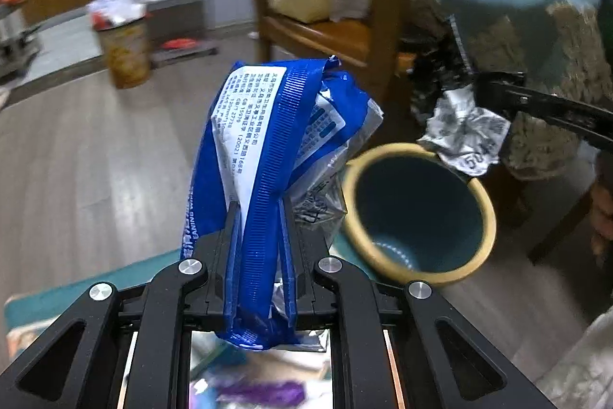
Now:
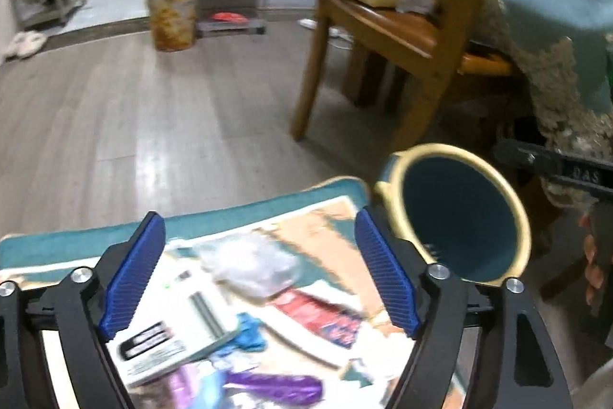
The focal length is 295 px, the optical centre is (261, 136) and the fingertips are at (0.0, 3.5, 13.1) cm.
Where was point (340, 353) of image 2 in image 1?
[316, 357]
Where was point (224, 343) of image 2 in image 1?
[209, 362]
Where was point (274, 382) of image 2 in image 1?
[259, 390]
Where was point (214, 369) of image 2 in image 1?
[207, 385]
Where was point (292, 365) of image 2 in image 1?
[275, 373]
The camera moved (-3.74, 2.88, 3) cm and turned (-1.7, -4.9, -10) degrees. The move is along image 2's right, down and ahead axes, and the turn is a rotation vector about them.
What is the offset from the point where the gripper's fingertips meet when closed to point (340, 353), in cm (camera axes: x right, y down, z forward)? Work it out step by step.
Match in image 1: (316, 357)
Lens distortion: too large to triangulate
Depth ≈ 21.9 cm
Right of the camera ≈ 7.6 cm
Down from the camera ≈ 20.9 cm
Offset = (right, down, depth) − fingertips = (7.6, 20.9, 21.9) − (0.0, 3.5, 13.1) = (7.6, 17.4, 8.8) cm
Between the fingers? no
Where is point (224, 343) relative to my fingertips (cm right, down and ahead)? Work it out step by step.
Match in image 1: (209, 362)
Lens distortion: too large to triangulate
Depth ≈ 19.9 cm
Right of the camera ≈ -3.1 cm
Down from the camera ≈ 17.2 cm
Offset = (right, down, depth) − fingertips = (-3.1, 17.2, 19.9) − (0.0, 3.5, 13.1) = (-3.1, 13.7, 6.8) cm
Between the fingers? no
